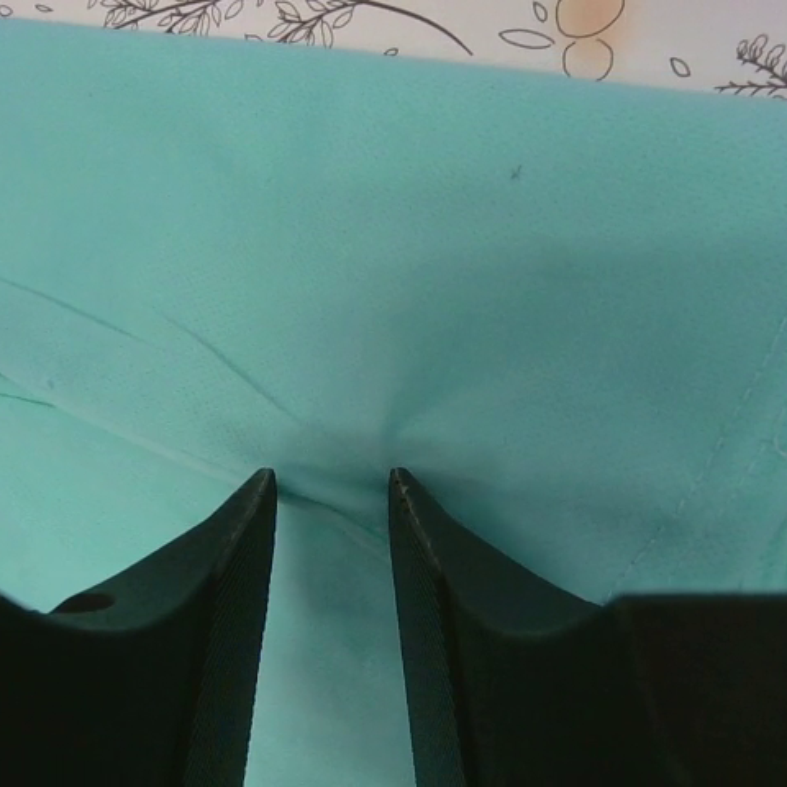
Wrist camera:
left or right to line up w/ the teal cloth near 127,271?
The teal cloth near 127,271? left.
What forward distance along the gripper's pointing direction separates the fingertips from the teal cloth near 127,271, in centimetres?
Something like 5.3 cm.
